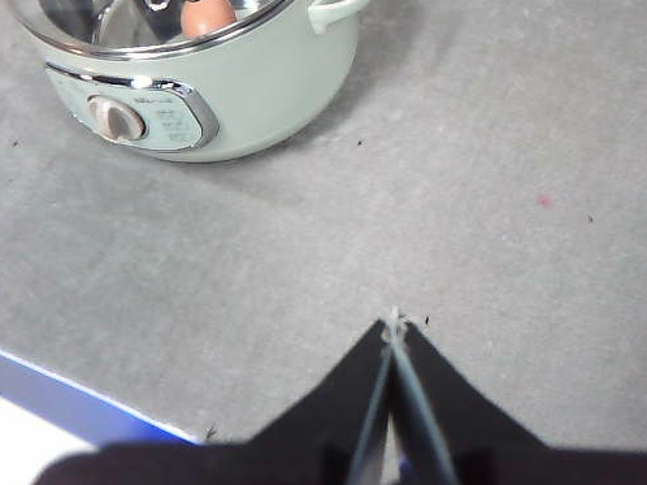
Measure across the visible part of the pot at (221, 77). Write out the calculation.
Actual span ≈ 21.7 cm
Edges: (33, 36), (357, 36)
Span in the image = 357 - 33 = 324 px
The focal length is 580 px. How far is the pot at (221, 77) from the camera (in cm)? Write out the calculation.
Depth = focal length · actual span / span in the image = 580 · 21.7 / 324 = 38.8 cm
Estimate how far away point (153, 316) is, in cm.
42.5
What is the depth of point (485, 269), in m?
0.429
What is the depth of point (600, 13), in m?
0.538
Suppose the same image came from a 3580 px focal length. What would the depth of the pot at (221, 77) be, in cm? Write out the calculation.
Depth = focal length · actual span / span in the image = 3580 · 21.7 / 324 = 239.8 cm
